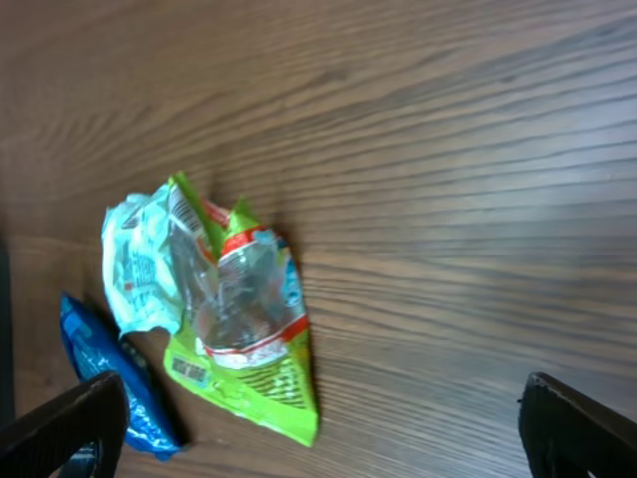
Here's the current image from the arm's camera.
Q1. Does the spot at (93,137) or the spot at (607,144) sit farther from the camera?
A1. The spot at (93,137) lies farther out.

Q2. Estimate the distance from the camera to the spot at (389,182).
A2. That's 26.8 cm.

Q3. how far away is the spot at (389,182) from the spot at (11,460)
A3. That's roughly 23.4 cm.

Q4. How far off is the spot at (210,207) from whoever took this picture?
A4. Roughly 32.5 cm from the viewpoint.

